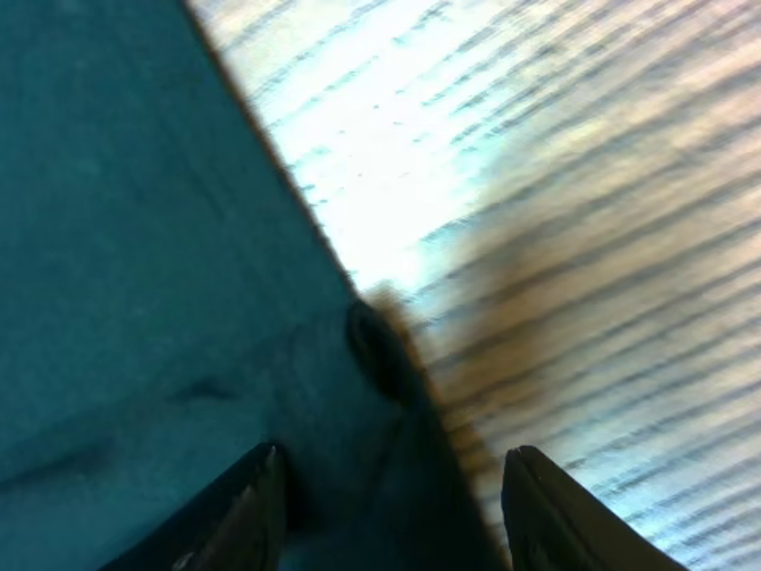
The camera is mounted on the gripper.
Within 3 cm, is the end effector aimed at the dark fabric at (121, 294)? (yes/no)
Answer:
No
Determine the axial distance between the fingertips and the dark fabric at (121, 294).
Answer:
4 cm
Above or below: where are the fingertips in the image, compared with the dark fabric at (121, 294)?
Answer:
Below
